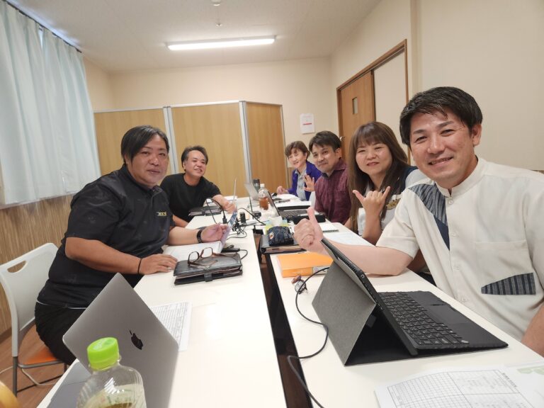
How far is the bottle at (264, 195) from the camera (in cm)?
293.9
